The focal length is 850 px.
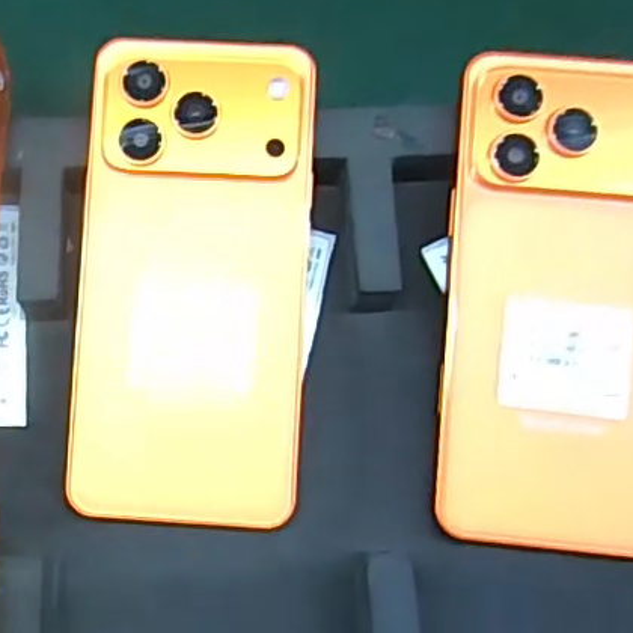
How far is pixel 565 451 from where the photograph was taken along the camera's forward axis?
29.5 cm

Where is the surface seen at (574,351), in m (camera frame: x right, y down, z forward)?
(0.081, 0.012, 0.297)

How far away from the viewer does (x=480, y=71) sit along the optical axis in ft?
0.991

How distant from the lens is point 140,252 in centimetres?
28.2

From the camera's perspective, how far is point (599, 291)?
0.302 metres

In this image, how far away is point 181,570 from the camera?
0.284 m

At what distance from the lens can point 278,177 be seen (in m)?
0.290

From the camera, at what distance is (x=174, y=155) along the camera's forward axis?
0.286m

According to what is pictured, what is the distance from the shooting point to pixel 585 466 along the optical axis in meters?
0.296

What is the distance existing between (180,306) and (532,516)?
13.3 centimetres

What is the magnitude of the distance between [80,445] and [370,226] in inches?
4.84

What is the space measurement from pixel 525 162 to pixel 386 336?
0.243ft

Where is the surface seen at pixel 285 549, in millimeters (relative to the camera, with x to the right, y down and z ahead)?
(-12, 78, 287)

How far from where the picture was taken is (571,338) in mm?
298

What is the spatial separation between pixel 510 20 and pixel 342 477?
0.650 ft

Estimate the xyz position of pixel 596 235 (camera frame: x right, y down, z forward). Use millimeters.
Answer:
(89, -27, 302)

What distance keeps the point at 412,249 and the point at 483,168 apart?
39 mm
